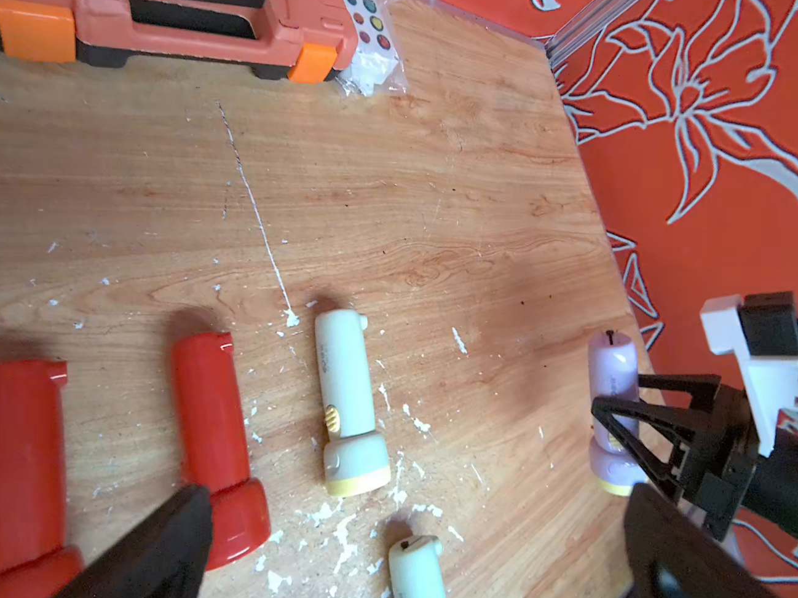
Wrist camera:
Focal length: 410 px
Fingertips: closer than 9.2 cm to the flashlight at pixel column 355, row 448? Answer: no
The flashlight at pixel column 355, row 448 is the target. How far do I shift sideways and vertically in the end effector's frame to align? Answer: 4.0 cm to the left / 14.2 cm down
